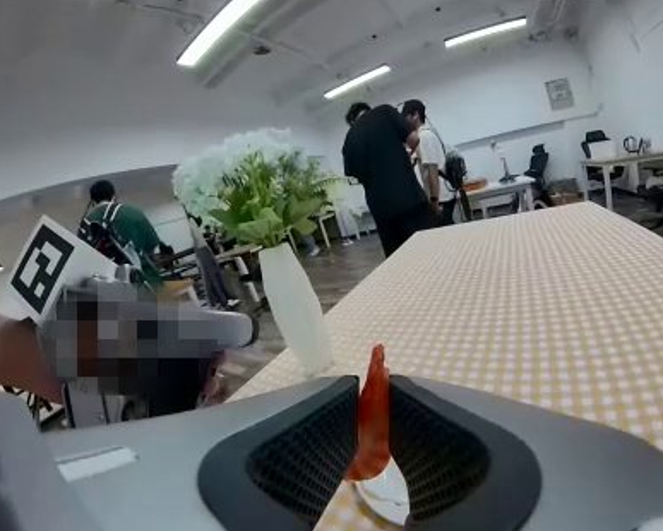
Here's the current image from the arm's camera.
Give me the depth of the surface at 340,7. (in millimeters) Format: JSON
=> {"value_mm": 2342}
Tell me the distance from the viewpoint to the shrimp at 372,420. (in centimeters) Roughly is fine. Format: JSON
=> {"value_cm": 10}
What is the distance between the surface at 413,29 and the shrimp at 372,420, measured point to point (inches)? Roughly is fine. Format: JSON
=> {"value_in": 186}
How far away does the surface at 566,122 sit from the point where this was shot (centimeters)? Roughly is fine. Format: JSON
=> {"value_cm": 290}
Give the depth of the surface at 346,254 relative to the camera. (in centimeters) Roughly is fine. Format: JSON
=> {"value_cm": 469}
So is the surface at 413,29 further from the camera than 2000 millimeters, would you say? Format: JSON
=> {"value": true}
